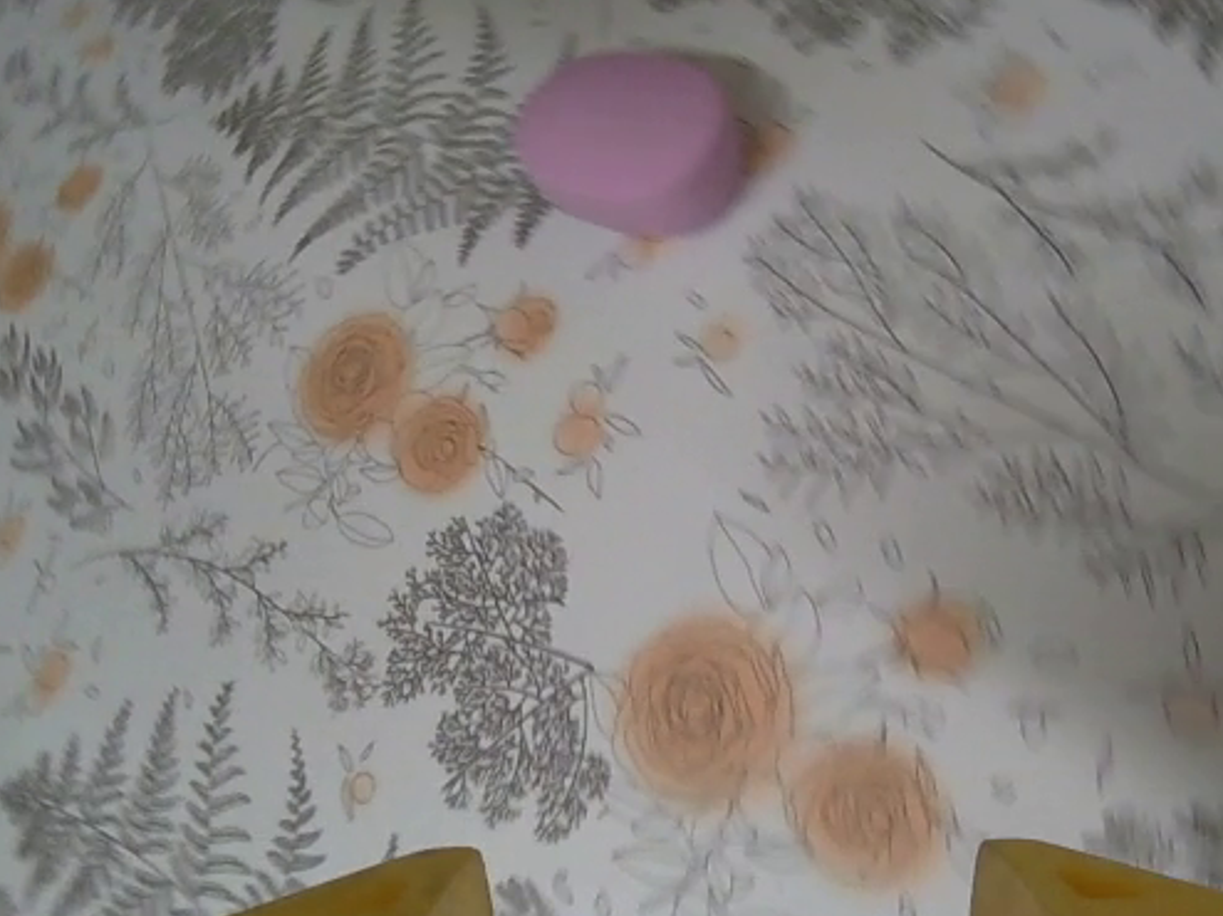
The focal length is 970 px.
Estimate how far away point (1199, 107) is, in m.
0.21
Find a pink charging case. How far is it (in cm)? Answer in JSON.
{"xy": [627, 137], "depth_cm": 23.5}
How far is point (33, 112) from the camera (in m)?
0.39
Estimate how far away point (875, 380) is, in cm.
22.1
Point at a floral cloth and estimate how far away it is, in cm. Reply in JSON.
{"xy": [1036, 479], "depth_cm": 20.2}
